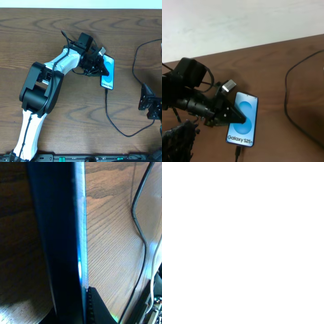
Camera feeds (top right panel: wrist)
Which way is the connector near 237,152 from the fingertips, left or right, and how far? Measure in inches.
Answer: Left 2.8 inches.
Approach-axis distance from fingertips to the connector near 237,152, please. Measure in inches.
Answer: Approx. 7.9 inches.
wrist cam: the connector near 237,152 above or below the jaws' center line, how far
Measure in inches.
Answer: Down 10.4 inches.
